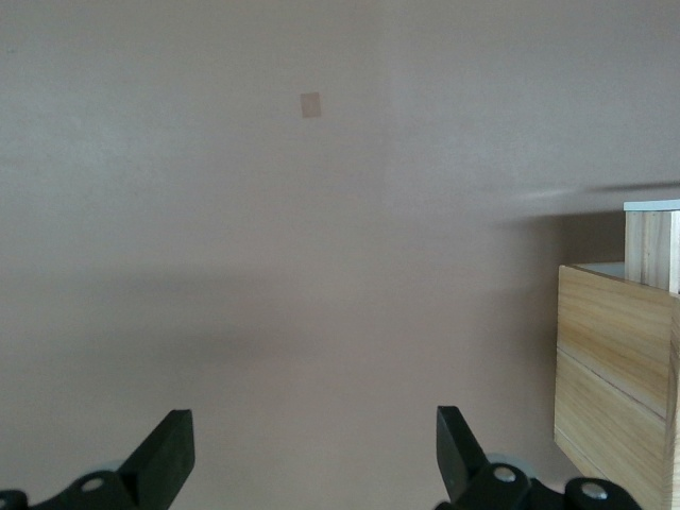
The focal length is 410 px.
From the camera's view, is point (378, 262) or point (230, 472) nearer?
point (378, 262)

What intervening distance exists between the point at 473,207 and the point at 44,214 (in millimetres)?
559

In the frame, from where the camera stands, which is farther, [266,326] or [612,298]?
[266,326]

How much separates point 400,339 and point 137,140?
0.43 m

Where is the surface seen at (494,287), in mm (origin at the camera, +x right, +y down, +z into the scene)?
(204, 38, 555)

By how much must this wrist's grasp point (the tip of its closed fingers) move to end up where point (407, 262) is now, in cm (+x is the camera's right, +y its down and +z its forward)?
(9.5, -5.8, 38.3)

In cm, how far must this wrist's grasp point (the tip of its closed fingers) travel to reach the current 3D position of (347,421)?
45.3

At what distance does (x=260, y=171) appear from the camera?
1.724 feet

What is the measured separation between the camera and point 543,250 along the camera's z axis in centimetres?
54.7

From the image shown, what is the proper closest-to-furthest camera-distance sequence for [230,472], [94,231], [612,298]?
[612,298] < [94,231] < [230,472]

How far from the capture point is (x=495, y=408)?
1.920ft

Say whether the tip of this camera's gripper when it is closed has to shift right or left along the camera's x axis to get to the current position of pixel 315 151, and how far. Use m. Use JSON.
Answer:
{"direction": "left", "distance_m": 0.026}

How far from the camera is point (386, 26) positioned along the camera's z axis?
19.56 inches

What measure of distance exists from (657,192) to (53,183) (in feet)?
2.57

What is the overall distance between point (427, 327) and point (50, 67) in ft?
1.91

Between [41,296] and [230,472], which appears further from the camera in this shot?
[230,472]

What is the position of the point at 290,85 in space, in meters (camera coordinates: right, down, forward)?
(-0.065, -0.215, 0.508)

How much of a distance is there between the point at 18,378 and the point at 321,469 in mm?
444

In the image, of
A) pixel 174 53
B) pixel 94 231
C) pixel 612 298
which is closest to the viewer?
pixel 612 298

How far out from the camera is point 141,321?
0.56 metres

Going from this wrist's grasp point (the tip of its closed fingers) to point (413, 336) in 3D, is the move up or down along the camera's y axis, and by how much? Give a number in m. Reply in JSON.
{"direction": "down", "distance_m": 0.043}

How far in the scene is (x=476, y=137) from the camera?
20.49 inches

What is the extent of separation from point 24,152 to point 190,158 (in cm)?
21.0

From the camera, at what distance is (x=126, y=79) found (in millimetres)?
505

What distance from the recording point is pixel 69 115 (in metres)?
0.51

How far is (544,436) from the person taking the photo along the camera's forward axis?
59.2cm

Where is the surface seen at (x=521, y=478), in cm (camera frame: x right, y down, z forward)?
(4.4, 5.4, 10.1)
